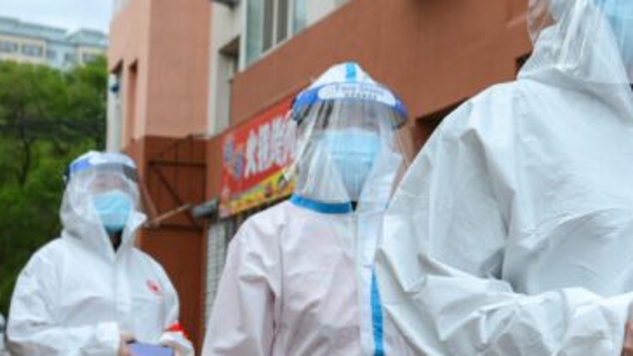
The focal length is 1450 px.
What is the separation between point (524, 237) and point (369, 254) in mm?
2277

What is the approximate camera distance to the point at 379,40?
14674 mm

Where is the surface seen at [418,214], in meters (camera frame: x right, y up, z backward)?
(0.19, -0.07, -2.66)

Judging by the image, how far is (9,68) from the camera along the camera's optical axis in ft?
180

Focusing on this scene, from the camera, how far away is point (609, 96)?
261 cm

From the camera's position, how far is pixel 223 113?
23318 millimetres

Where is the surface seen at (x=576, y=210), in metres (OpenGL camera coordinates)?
(0.45, -0.06, -2.48)

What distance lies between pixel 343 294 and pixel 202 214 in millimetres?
18049

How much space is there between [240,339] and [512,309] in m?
2.21

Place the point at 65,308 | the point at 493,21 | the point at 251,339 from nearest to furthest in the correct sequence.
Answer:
the point at 251,339
the point at 65,308
the point at 493,21

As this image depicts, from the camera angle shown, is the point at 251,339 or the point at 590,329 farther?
the point at 251,339

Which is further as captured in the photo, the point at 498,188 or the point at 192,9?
the point at 192,9

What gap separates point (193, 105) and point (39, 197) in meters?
20.1

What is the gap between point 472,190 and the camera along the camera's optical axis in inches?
102

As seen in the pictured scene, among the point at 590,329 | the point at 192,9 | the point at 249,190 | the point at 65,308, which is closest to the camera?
the point at 590,329

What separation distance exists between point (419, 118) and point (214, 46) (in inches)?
412

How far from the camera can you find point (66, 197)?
7098 millimetres

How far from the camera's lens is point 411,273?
2.60m

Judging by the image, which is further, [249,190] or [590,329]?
[249,190]

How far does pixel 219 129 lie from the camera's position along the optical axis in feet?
76.6

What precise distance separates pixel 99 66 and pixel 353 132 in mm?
52010

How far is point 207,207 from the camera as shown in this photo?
22.3m

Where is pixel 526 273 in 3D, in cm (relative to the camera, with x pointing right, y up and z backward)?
(37, -17, -253)
